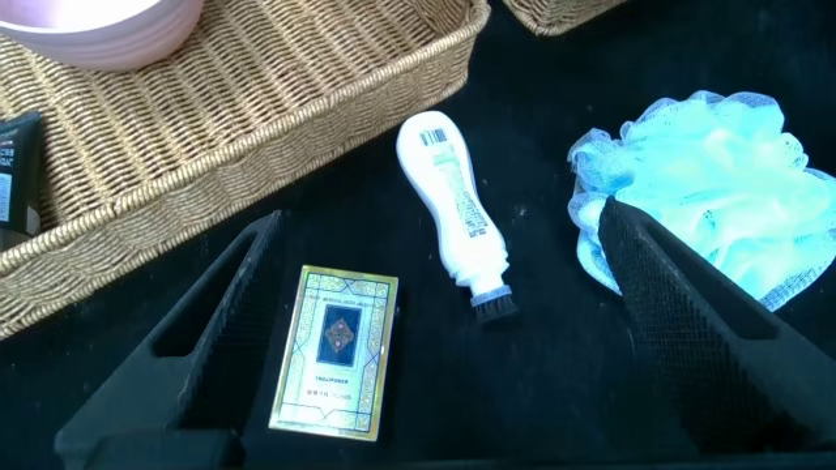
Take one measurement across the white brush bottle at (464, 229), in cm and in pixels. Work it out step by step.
Physical span ≈ 13.5 cm
Endpoints: (417, 115), (493, 298)
Apparent span = √((493 − 417)² + (298 − 115)²) = 198 px
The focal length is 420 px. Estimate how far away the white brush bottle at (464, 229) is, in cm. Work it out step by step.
Depth = focal length × physical span ÷ apparent span = 420 × 13.5 ÷ 198 = 28.6 cm
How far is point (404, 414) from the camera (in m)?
0.257
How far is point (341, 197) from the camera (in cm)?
30.6
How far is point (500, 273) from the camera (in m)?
0.268
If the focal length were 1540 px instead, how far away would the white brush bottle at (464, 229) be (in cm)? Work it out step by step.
Depth = focal length × physical span ÷ apparent span = 1540 × 13.5 ÷ 198 = 105.0 cm
